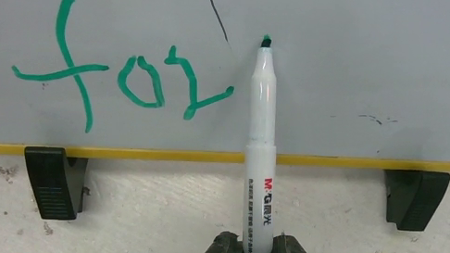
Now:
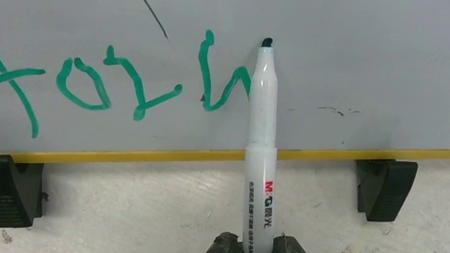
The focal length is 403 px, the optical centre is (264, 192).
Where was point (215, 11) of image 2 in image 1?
[275, 16]
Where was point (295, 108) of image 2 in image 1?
[337, 113]
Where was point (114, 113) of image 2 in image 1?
[166, 111]
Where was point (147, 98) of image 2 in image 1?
[199, 98]
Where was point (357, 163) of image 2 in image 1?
[387, 173]
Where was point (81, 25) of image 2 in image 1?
[149, 24]
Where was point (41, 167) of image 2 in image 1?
[86, 162]
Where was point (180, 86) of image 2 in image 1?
[231, 88]
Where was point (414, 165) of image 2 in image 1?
[447, 175]
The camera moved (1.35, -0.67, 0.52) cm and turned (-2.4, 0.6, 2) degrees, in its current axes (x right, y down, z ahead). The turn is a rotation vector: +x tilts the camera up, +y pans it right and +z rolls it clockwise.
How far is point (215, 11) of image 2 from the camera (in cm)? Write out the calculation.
Same point in image 1: (275, 16)
Lens distortion: small
With the camera's turn undone = (275, 16) rotated by (2.4, -0.6, -2) degrees = (264, -5)
Disparity in x = 264 − 215 = 49 px
Pixels from centre = 264 − 264 = 0 px
Depth = (focal length × move right − pixels from centre × move ahead) / disparity = (403 × 1.35 − 0 × 0.52) / 49 = (544.05 − 0) / 49 = 544.05 / 49 = 11.1 cm
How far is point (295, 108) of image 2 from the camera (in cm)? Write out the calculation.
Same point in image 1: (337, 113)
Lens distortion: small
With the camera's turn undone = (337, 113) rotated by (2.4, -0.6, -2) degrees = (330, 93)
Disparity in x = 330 − 295 = 35 px
Pixels from centre = 330 − 264 = 66 px
Depth = (focal length × move right − pixels from centre × move ahead) / disparity = (403 × 1.35 − 66 × 0.52) / 35 = (544.05 − 34.32) / 35 = 509.73 / 35 = 14.6 cm
